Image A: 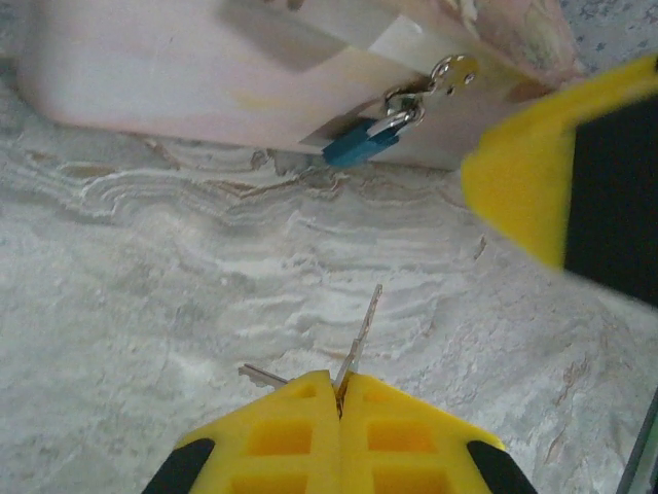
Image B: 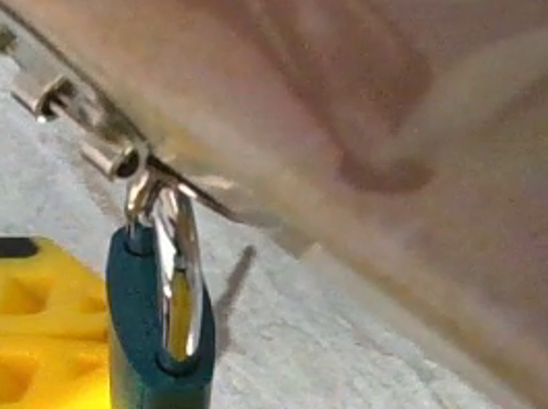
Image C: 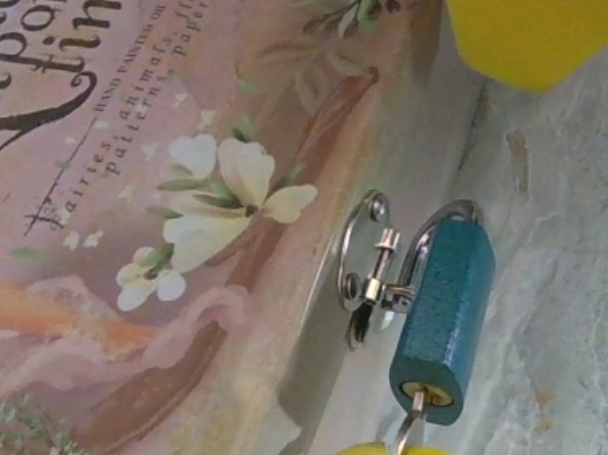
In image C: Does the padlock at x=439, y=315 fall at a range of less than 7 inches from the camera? Yes
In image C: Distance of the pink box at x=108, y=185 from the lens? 4.7 inches
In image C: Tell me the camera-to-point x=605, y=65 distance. 8.3 inches
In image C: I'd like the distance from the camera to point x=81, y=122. 5.1 inches
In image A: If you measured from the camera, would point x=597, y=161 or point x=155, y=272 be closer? Point x=597, y=161
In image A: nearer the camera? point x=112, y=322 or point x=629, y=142 Point x=629, y=142
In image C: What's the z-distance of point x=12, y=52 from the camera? 5.6 inches
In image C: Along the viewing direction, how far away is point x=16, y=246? 4.6 inches
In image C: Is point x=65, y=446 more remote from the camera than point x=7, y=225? No
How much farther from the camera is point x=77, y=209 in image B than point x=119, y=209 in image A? 8.2 inches
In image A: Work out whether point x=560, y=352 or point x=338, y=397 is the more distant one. Point x=560, y=352
